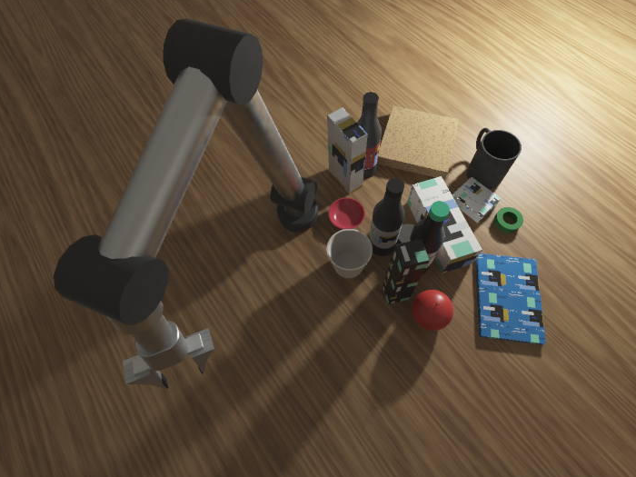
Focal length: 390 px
1. I want to know how far the box at 475,199 is from the camera. Round it.
87 centimetres
2. Please report how much more distance separates the camera from the spot at 600,106 than from the book at 509,299. Round it.
22 centimetres
3. I'd like the distance from the camera to the bottle at 387,219. Round it.
72 centimetres
4. Camera distance of the spot at 203,356? Round it.
55 centimetres
5. Now find how far the box at 475,199 is from the bottle at 387,219. Round it.
28 centimetres
6. Does the spot at 248,69 appear deeper in the image than the spot at 266,54? Return a boolean.
false
7. Quick one: depth of the spot at 364,178? Round it.
94 centimetres
